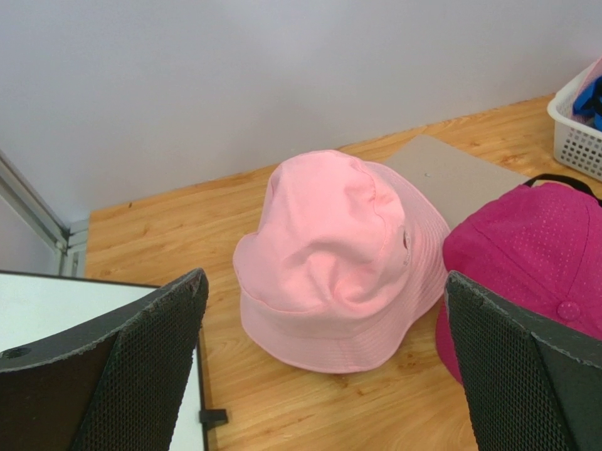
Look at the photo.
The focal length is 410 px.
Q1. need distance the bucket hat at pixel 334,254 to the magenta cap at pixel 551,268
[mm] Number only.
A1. 170

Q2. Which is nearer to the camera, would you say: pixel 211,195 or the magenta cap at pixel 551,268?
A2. magenta cap at pixel 551,268

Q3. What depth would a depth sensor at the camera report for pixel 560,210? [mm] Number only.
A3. 312

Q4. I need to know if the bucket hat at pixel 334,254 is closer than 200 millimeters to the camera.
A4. no

